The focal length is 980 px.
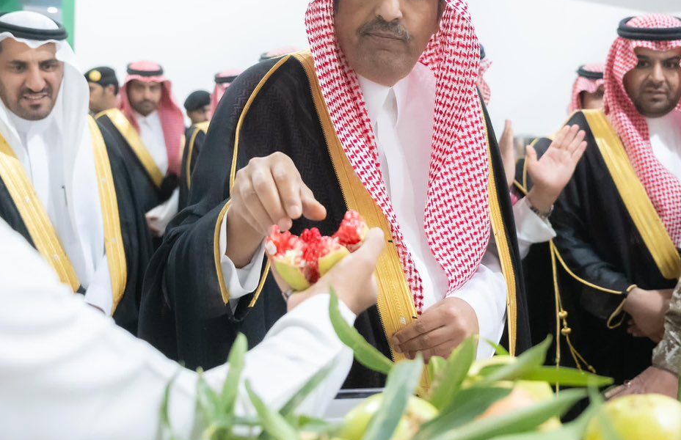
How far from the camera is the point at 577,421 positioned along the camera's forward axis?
82 centimetres

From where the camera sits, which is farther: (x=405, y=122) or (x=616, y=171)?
(x=616, y=171)

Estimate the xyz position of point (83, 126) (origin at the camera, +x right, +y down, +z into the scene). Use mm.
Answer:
(-1172, -429, 4442)

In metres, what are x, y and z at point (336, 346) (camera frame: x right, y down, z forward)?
(0.00, 0.13, 1.05)

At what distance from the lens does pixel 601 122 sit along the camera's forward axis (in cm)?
387

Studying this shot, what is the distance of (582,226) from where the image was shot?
378cm

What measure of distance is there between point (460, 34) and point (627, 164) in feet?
5.32

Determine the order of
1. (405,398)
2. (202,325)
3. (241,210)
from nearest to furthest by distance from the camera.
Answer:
(405,398)
(241,210)
(202,325)

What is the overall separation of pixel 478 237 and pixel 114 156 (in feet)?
9.36

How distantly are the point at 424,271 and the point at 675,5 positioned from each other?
10.6m

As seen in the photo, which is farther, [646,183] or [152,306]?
[646,183]

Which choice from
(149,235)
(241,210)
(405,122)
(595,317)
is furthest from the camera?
(149,235)

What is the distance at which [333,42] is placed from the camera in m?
2.31

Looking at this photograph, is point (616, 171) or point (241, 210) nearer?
point (241, 210)

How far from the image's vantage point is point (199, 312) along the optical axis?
6.48ft

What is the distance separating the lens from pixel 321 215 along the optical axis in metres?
1.51

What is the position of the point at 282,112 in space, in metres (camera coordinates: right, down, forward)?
(-0.13, -0.25, 2.21)

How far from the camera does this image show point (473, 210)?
2.28 meters

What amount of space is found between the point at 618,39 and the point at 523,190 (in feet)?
2.62

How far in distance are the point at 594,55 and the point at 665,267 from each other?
204 inches

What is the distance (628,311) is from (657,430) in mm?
2792

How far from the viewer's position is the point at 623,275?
3.65m

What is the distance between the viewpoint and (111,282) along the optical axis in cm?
418
